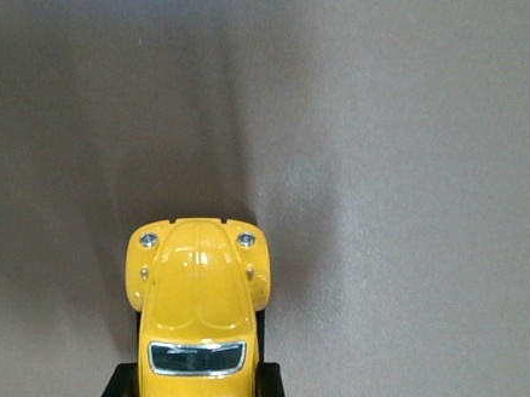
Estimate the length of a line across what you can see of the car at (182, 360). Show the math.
Physical size ≈ 3.5 cm
Opposite edges: (138, 360), (259, 360)
Size in the image = 259 − 138 = 121 px
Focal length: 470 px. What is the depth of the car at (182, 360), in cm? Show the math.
Depth = focal length × physical size ÷ size in the image = 470 × 3.5 ÷ 121 = 13.6 cm
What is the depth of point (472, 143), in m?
0.15
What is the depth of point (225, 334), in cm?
13.0
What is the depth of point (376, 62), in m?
0.15
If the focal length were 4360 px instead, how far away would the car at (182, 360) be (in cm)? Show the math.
Depth = focal length × physical size ÷ size in the image = 4360 × 3.5 ÷ 121 = 126.1 cm
